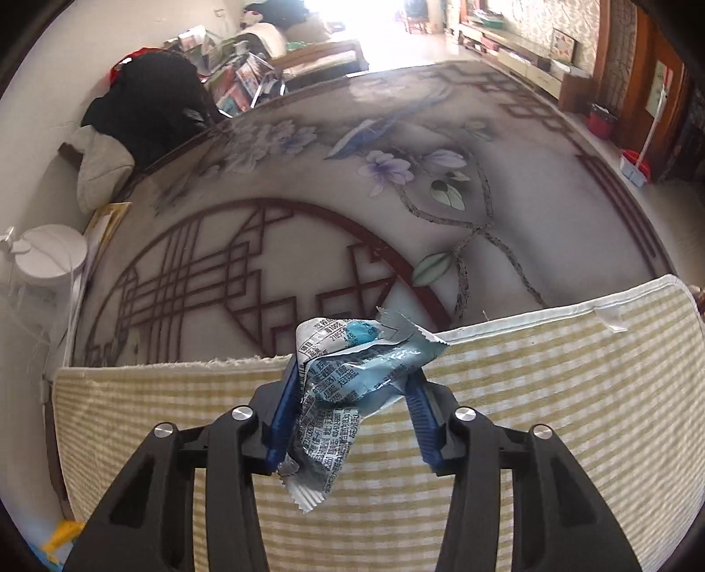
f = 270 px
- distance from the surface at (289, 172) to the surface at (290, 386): 0.196 m.
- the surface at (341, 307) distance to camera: 0.156 m.
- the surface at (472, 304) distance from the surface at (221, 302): 0.164 m.
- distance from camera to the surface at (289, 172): 0.221 m.
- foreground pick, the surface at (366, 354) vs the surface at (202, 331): The surface at (366, 354).
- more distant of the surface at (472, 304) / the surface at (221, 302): The surface at (221, 302).
